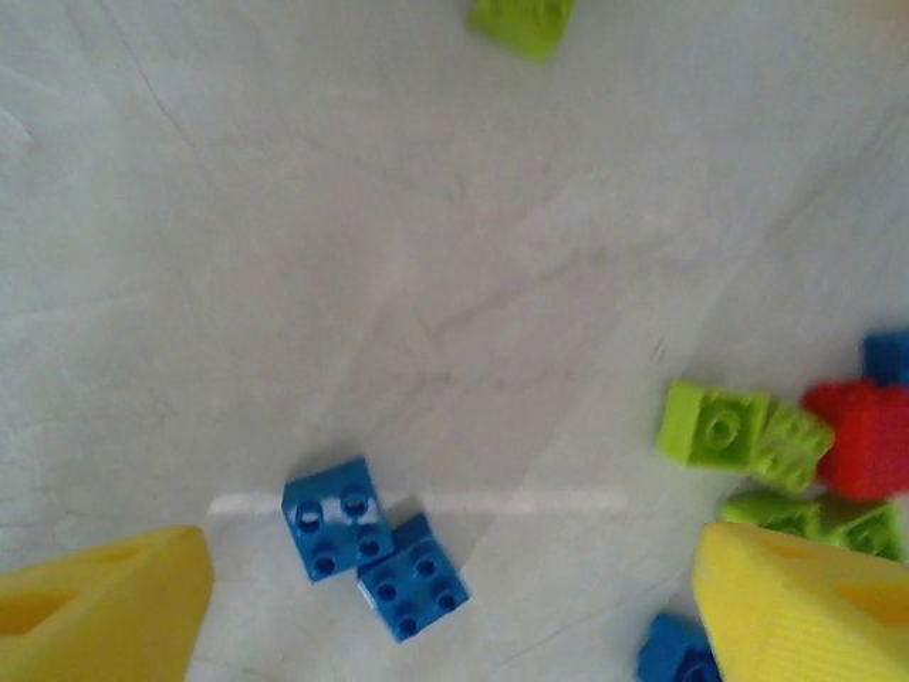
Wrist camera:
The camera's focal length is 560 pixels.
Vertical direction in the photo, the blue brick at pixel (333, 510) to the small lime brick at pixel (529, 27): up.
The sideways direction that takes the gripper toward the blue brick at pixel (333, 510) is left.
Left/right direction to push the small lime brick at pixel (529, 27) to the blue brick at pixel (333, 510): left.
